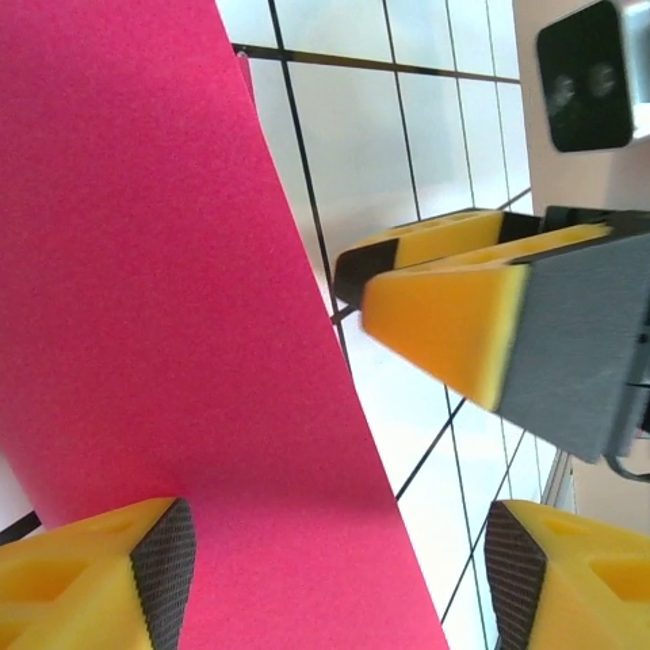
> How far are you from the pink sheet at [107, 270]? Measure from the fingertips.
Roughly 2.4 in
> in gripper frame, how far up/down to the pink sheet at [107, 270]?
1.6 in up
